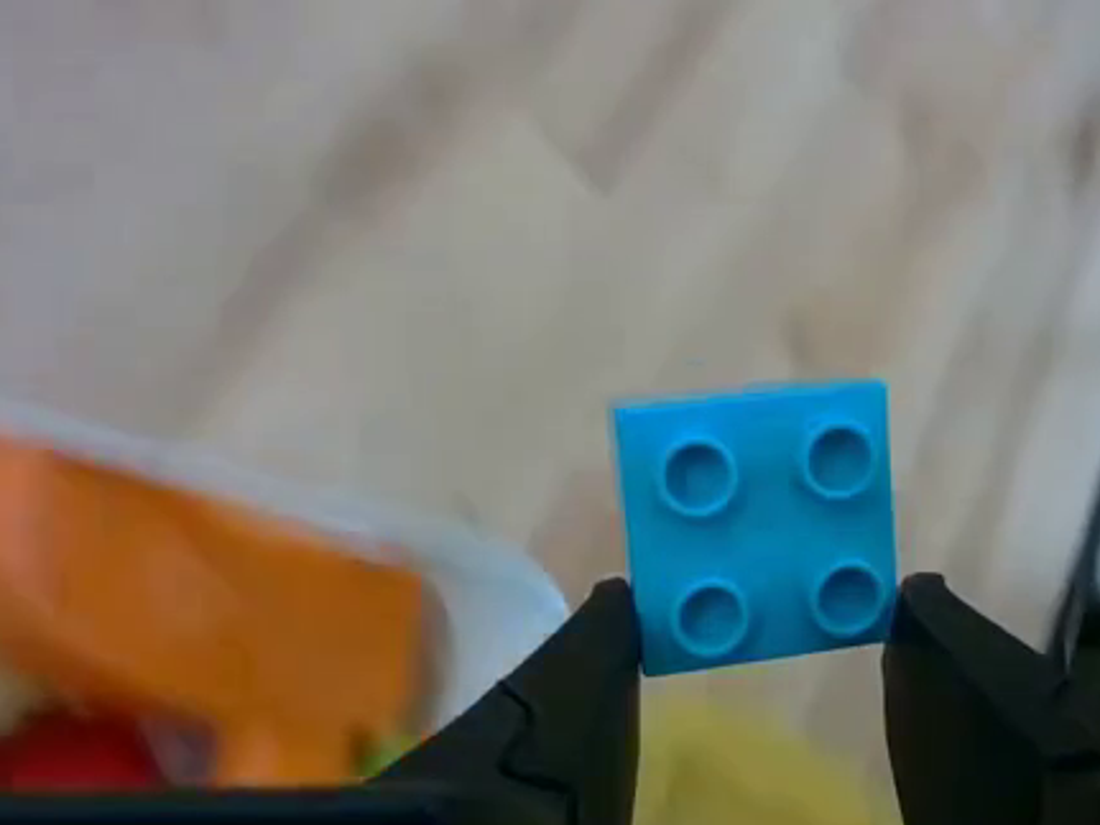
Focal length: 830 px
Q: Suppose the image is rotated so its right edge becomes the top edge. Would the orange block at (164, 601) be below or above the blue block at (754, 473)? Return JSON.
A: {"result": "below"}
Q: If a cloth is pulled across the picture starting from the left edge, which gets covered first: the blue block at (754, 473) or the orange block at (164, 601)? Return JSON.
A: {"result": "the orange block"}
